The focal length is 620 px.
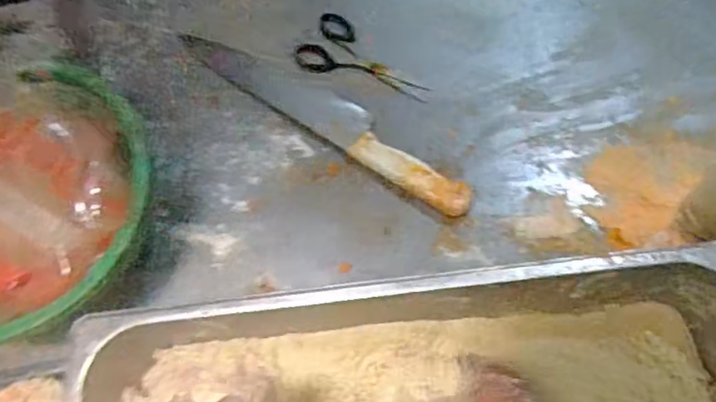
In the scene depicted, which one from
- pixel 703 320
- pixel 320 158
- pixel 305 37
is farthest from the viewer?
pixel 305 37

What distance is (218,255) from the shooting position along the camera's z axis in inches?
25.08

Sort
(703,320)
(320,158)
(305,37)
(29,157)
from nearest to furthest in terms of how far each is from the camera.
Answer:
1. (703,320)
2. (29,157)
3. (320,158)
4. (305,37)

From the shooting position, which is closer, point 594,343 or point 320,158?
point 594,343

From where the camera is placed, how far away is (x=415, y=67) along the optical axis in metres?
0.704

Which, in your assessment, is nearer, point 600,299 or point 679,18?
point 600,299

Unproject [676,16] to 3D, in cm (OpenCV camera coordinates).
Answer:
(36.7, -21.3, 69.6)

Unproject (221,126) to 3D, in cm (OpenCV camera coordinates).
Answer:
(-15.0, -8.3, 68.9)

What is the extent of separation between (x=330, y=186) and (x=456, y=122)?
0.154 meters

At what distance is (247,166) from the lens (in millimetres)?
666

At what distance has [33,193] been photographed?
1.900ft

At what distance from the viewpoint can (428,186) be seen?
610 mm

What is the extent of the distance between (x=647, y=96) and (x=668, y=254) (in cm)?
23.9

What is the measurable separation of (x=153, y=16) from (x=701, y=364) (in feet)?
2.279

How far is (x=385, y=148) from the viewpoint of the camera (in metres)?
0.623

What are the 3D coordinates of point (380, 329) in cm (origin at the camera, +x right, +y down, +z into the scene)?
(2.1, 11.4, 55.0)

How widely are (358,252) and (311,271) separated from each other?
50 millimetres

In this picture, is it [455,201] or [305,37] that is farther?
[305,37]

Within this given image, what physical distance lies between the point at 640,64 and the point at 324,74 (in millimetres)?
354

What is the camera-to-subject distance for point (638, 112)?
650 millimetres

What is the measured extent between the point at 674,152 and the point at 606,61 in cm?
13.0

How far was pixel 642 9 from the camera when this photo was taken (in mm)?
701

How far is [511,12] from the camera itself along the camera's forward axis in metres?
0.708
